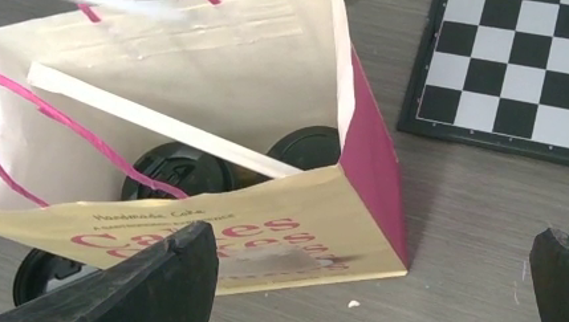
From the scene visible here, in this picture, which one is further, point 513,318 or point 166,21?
point 513,318

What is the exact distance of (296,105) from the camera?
0.436 meters

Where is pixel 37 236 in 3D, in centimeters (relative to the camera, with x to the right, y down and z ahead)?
(-13.6, 4.3, 34.8)

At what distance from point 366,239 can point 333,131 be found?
8.6cm

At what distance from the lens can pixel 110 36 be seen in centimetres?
36.7

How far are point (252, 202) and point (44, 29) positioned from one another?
17.0cm

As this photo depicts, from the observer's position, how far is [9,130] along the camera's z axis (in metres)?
0.370

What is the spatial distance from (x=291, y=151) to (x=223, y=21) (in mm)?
119

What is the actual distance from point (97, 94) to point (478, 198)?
1.063 feet

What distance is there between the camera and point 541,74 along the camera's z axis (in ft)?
1.645

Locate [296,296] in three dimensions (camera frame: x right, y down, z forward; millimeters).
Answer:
(13, 124, 532)

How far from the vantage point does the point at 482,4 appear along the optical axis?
1.784ft

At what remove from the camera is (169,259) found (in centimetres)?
12.4

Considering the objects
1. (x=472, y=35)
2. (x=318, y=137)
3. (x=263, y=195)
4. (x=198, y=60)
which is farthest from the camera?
(x=472, y=35)

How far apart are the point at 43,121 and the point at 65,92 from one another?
0.023 m

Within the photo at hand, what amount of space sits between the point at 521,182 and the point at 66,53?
1.233 feet

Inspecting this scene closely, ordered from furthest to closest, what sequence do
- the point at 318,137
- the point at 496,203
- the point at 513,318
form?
the point at 496,203, the point at 513,318, the point at 318,137

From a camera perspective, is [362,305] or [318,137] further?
[362,305]

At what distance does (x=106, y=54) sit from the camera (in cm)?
38.4

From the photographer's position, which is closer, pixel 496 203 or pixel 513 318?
pixel 513 318

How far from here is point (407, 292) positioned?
0.499 metres

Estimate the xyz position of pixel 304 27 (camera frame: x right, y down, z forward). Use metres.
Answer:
(0.013, -0.080, 0.346)

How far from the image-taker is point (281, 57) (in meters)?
0.380
